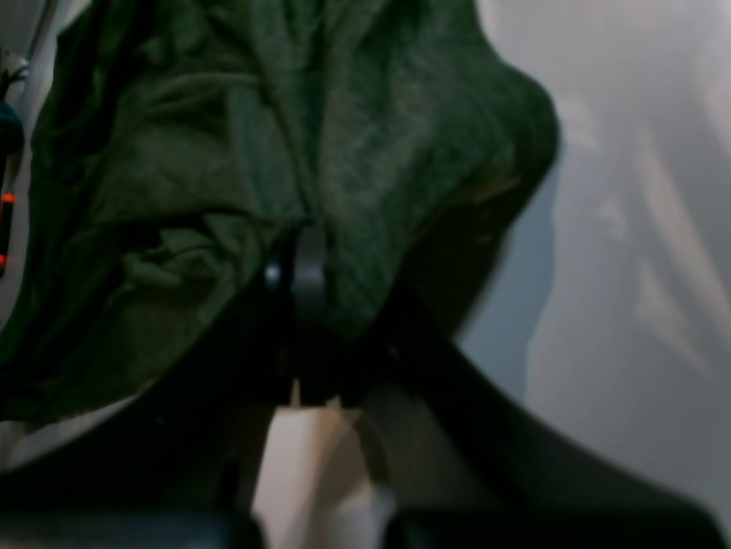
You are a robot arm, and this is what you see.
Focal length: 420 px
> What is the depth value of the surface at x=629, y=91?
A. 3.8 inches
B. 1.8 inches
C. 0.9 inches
A.
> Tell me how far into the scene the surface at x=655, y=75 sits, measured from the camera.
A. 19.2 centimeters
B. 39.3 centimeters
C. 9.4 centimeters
C.
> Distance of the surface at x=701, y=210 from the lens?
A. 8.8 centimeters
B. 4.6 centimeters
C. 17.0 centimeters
A.
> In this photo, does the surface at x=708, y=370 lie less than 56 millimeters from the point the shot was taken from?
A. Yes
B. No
B.
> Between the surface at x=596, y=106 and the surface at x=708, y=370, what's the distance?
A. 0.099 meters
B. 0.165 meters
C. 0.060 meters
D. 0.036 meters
C.
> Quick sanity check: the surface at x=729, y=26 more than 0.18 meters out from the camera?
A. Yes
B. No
B.
